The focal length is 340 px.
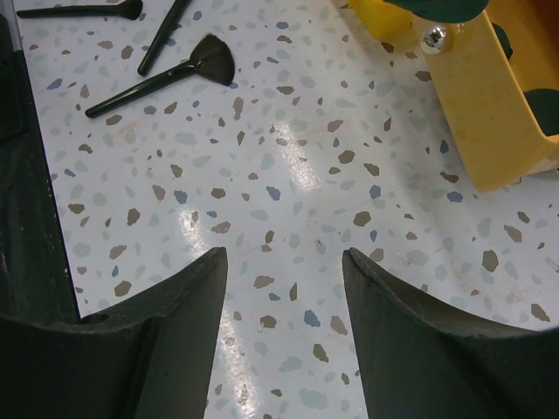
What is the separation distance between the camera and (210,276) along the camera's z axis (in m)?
0.121

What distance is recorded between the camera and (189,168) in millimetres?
387

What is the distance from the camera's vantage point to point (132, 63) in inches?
17.05

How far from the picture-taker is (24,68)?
0.442 meters

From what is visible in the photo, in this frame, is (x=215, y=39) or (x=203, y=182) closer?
(x=203, y=182)

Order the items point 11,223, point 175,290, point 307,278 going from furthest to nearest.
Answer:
point 11,223 → point 307,278 → point 175,290

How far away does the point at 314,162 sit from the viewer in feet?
1.238

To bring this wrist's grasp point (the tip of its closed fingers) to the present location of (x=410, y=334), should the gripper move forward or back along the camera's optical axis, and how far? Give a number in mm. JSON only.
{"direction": "back", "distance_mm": 80}

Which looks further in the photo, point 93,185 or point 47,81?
point 47,81

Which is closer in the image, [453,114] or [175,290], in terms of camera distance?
[175,290]

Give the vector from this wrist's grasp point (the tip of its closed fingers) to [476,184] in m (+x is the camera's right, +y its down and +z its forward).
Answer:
(0.142, -0.040, 0.104)

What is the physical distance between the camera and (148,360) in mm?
68

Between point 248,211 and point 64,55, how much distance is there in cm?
33.4

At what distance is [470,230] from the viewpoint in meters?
0.344

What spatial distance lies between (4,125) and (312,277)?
411mm

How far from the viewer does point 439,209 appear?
353mm

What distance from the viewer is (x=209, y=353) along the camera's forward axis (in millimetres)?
120

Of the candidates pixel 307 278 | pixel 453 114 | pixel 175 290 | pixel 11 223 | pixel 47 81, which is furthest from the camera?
pixel 47 81

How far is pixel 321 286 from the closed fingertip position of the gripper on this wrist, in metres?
0.202

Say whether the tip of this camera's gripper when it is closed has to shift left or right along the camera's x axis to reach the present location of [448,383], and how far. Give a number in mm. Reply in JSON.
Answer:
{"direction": "right", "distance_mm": 29}

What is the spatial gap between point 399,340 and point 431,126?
13.97 inches

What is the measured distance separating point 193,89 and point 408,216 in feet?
0.952

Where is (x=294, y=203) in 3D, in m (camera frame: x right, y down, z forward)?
(0.009, -0.012, 0.366)

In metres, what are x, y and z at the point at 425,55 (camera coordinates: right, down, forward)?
(0.113, -0.129, 0.275)

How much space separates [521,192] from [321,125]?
0.721 feet

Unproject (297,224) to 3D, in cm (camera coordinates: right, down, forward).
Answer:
(1.1, 1.0, 36.0)

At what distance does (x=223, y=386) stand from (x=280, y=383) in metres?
0.055
